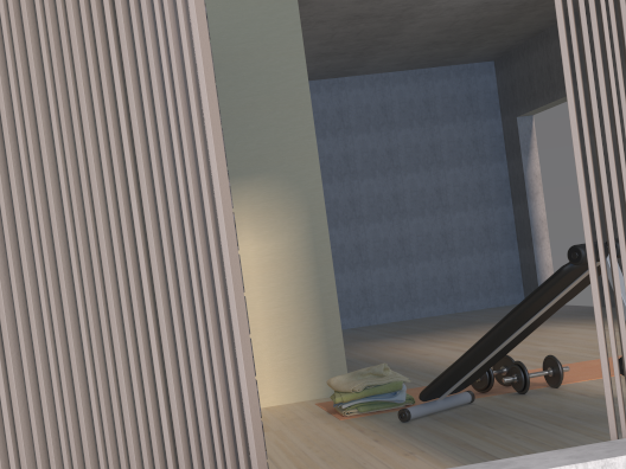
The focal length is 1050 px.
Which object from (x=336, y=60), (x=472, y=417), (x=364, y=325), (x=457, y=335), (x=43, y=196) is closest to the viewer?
(x=43, y=196)

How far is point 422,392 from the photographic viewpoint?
4956 mm

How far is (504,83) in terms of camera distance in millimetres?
11820

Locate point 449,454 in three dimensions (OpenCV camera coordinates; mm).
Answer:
(538, 865, 4106)

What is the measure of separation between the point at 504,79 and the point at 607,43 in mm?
9183

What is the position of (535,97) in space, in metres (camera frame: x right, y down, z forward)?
(2.30, -1.41, 11.03)

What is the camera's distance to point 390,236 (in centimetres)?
1175

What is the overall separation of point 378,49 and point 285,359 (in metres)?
4.97

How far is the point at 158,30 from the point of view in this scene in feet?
8.53

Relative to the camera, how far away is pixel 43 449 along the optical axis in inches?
99.1

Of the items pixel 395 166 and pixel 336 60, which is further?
pixel 395 166

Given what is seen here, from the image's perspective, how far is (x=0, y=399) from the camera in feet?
8.26

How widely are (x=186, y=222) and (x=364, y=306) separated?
9148 millimetres

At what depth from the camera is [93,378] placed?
2533 mm

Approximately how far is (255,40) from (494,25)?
4.37 meters

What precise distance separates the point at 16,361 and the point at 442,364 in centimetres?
492

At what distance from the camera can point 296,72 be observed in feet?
20.6

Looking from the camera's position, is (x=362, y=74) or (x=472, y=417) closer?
(x=472, y=417)

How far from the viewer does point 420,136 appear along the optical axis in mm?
11859

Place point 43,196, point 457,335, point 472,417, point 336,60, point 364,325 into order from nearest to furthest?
point 43,196 → point 472,417 → point 457,335 → point 336,60 → point 364,325

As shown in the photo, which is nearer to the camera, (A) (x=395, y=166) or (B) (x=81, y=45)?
(B) (x=81, y=45)

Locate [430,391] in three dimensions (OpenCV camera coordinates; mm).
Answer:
(554, 739, 4922)

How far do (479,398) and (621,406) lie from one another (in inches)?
106
